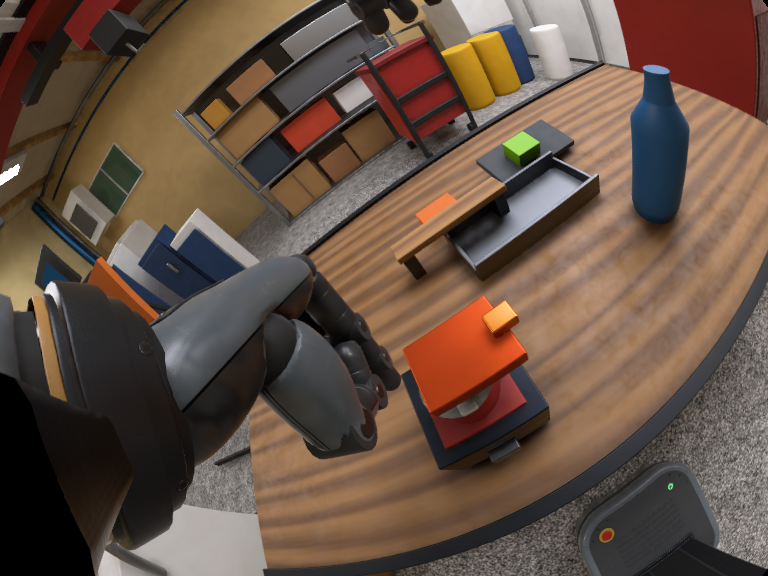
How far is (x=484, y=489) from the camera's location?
0.282 m

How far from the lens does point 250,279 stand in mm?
89

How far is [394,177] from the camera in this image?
2677 mm

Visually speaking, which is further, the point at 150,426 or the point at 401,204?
the point at 401,204

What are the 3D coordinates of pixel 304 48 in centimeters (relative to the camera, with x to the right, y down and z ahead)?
(-83.9, -252.6, 220.0)

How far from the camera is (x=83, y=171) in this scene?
276.3 cm

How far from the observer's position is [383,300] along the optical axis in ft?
1.863

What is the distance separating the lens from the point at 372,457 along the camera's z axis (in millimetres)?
388

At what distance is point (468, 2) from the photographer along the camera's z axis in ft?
7.383

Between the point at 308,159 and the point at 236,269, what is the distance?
1543 mm

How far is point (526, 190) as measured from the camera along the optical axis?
0.509 metres

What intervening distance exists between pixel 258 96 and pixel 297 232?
5.774 feet

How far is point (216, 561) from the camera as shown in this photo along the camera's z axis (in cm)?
75.8

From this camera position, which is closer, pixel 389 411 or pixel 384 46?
pixel 389 411

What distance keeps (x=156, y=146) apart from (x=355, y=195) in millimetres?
3671

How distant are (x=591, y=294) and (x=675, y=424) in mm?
977

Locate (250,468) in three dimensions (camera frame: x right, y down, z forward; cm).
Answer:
(-93.3, 126.1, 157.6)

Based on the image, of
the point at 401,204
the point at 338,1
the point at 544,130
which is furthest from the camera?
the point at 338,1

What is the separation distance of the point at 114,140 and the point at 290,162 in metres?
3.563

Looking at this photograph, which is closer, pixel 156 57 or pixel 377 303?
pixel 377 303

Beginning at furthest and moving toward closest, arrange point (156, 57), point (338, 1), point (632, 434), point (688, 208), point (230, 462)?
1. point (156, 57)
2. point (338, 1)
3. point (230, 462)
4. point (688, 208)
5. point (632, 434)

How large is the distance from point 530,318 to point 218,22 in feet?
16.836

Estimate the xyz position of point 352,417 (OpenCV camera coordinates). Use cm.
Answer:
(-1.1, 4.6, 9.5)
